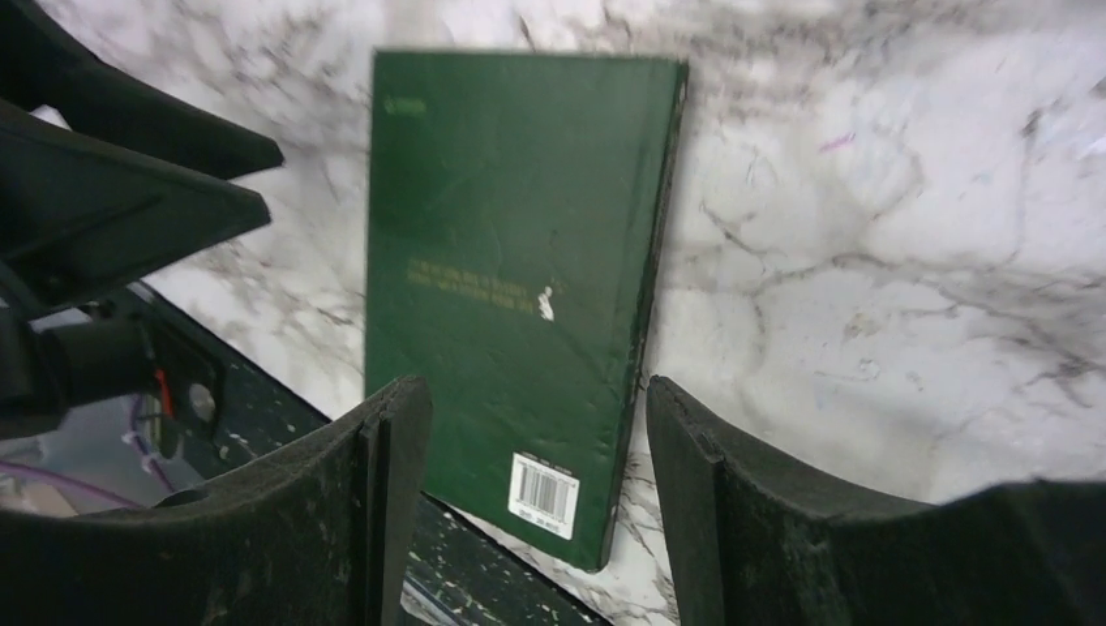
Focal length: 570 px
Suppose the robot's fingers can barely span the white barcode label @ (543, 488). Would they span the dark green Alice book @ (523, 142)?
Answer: No.
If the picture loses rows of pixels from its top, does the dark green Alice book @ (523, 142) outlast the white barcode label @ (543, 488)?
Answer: No.
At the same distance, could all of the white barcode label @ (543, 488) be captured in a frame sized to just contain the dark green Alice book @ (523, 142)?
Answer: Yes.
